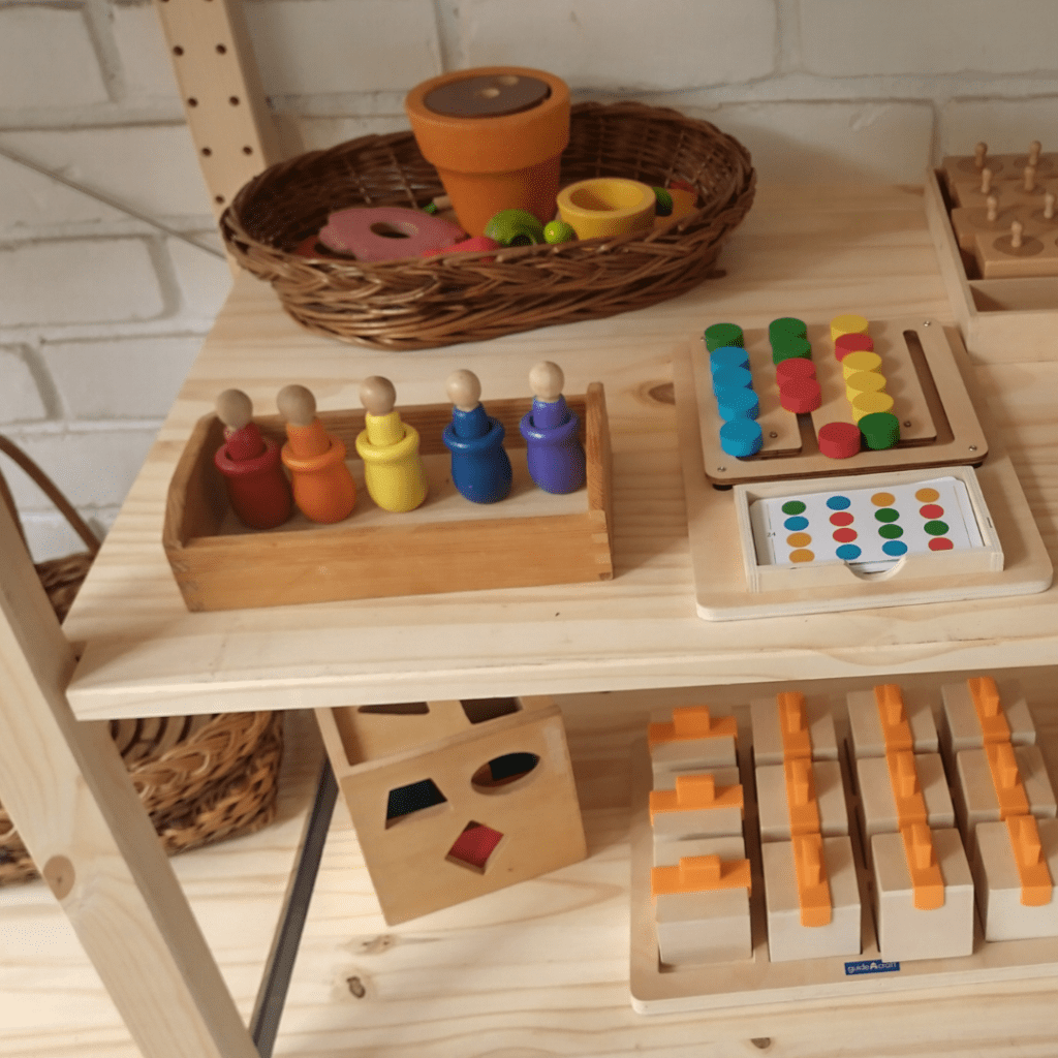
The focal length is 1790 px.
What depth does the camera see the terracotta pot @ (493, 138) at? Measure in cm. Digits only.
108.5

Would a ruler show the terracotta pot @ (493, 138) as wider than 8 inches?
no

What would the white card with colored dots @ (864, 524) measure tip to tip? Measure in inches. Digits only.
4.3

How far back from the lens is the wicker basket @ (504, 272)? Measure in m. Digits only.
1.021

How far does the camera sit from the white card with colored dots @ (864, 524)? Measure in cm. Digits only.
88.6

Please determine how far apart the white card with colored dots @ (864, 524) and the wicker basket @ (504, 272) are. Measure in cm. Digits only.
26.7

